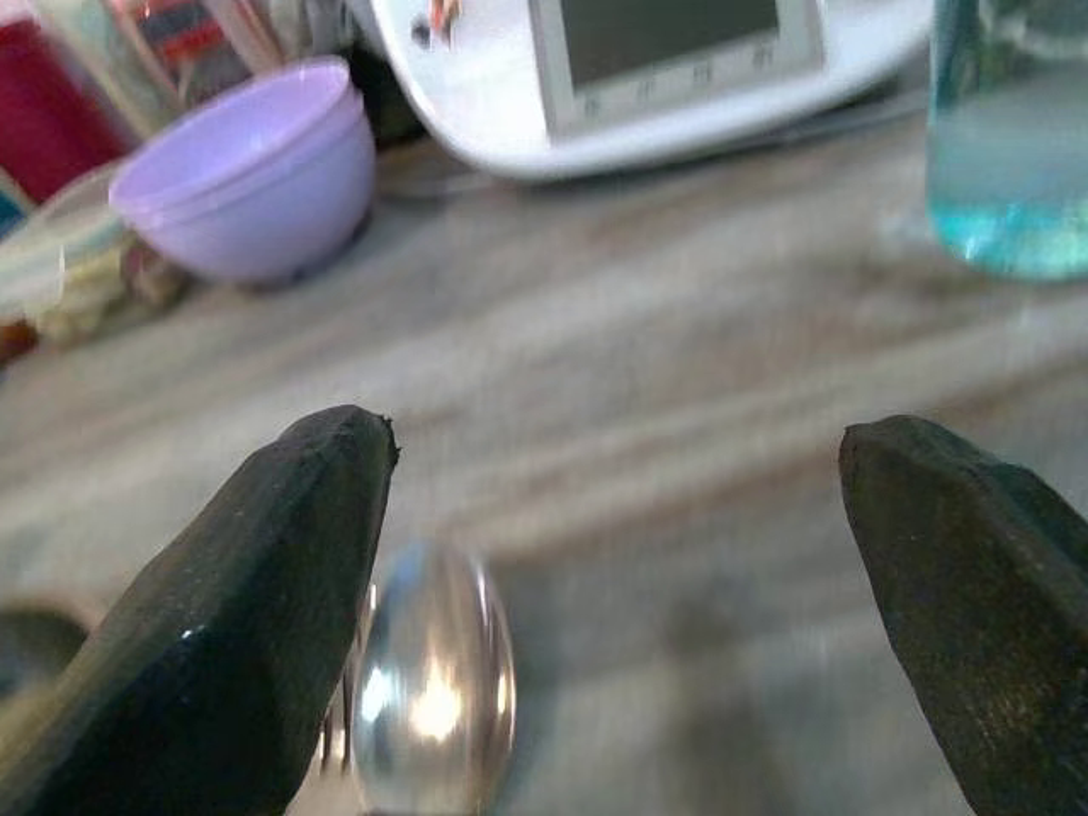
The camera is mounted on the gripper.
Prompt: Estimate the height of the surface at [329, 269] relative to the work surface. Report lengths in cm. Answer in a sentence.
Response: It's 0.0 cm up.

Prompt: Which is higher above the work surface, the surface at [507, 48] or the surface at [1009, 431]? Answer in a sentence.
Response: The surface at [507, 48] is higher.

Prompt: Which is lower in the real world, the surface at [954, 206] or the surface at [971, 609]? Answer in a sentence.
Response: The surface at [954, 206] is lower.

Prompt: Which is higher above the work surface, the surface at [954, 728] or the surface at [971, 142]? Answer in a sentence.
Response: The surface at [954, 728] is higher.

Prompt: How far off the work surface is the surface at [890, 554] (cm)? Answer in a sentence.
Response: Its height is 6.8 cm.

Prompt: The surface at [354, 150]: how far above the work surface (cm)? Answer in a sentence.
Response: It's 4.9 cm up.

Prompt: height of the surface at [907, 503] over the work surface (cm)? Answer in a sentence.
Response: Its height is 7.7 cm.

